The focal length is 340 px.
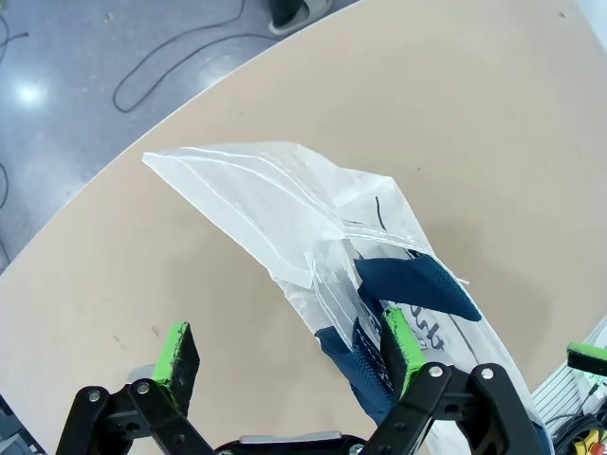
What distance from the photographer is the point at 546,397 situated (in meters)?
0.399

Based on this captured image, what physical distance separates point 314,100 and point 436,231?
0.650 ft

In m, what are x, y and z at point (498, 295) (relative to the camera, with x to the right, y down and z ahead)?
(0.243, 0.079, 0.376)

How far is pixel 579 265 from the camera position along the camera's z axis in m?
0.380

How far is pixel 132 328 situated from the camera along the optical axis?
365 millimetres

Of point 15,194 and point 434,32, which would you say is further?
point 15,194

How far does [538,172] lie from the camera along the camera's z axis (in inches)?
14.44

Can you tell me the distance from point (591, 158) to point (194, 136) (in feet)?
1.774

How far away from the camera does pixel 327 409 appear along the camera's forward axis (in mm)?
380

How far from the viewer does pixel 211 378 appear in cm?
37.2

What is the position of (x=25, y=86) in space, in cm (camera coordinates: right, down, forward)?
(-135.8, -71.0, 116.8)

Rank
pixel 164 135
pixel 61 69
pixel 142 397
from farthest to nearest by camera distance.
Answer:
pixel 61 69 > pixel 164 135 > pixel 142 397

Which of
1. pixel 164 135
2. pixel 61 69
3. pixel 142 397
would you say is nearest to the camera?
pixel 142 397

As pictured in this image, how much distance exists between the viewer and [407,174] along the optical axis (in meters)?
0.360

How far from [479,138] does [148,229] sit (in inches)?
15.58

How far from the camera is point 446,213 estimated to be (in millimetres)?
365

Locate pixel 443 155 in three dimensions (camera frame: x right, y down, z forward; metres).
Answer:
(0.158, -0.086, 0.360)

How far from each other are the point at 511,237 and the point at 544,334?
0.161 m

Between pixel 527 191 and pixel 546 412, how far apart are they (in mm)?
367

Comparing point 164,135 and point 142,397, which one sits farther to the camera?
point 164,135

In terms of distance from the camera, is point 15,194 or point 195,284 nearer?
point 195,284

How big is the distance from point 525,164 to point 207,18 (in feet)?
4.367

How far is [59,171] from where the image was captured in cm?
120.7
